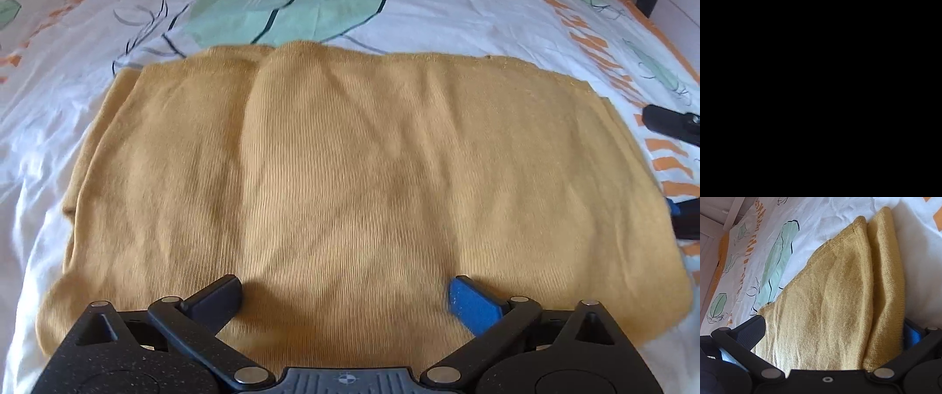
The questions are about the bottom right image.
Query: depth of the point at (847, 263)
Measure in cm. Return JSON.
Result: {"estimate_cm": 18.4}
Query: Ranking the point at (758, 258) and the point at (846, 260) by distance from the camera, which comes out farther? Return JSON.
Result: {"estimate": "point at (758, 258)"}
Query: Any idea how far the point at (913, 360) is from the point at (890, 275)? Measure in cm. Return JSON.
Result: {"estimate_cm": 7.6}
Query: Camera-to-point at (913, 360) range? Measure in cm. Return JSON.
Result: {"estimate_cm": 6.5}
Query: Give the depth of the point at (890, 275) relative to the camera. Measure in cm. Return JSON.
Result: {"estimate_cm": 12.8}
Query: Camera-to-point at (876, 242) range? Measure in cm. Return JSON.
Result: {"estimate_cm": 15.3}
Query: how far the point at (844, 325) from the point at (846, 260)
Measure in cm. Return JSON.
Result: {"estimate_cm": 6.7}
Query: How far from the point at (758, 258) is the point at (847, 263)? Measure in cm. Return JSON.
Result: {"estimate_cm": 58.7}
